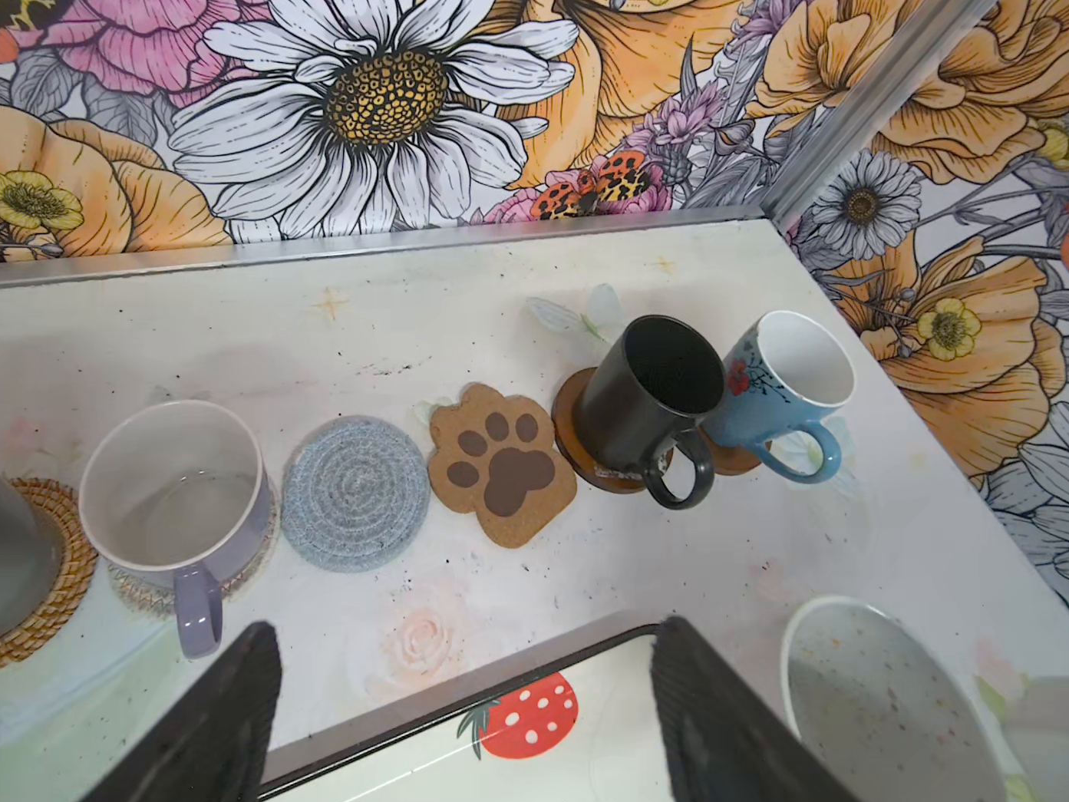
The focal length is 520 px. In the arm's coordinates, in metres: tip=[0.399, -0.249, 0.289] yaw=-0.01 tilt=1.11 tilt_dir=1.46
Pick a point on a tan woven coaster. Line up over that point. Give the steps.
Tan woven coaster: at (51, 497)
Going straight down, the gripper lands at: (371, 732)
Gap right in the image ≈ -0.218 m
Gap up in the image ≈ 0.118 m
Image right, in the arm's axes = (cos(yaw), sin(yaw)) = (cos(-0.01), sin(-0.01)) = (1.000, -0.010)
Image up, in the arm's axes = (-sin(yaw), cos(yaw)) = (0.010, 1.000)
Move = gap right × image right + gap up × image up = -0.218 × (1.000, -0.010) + 0.118 × (0.010, 1.000) = (-0.217, 0.120) m
Goal = tip + move = (0.399, -0.249) + (-0.217, 0.120) = (0.182, -0.129) m
Distance to move = √((-0.217)² + 0.120²) = 0.248 m
Already lined up (within 0.02 m)? 0.248 ≥ 0.02, so no
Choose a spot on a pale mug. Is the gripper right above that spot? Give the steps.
Pale mug: at (174, 484)
Going straight down, the gripper lands at: (371, 732)
Gap right in the image ≈ -0.143 m
Gap up in the image ≈ 0.126 m
Image right, in the arm's axes = (cos(yaw), sin(yaw)) = (cos(-0.01), sin(-0.01)) = (1.000, -0.010)
Image up, in the arm's axes = (-sin(yaw), cos(yaw)) = (0.010, 1.000)
Move = gap right × image right + gap up × image up = -0.143 × (1.000, -0.010) + 0.126 × (0.010, 1.000) = (-0.142, 0.127) m
Goal = tip + move = (0.399, -0.249) + (-0.142, 0.127) = (0.257, -0.122) m
Distance to move = √((-0.142)² + 0.127²) = 0.191 m
Lined up (within 0.02 m)? 0.191 ≥ 0.02, so no
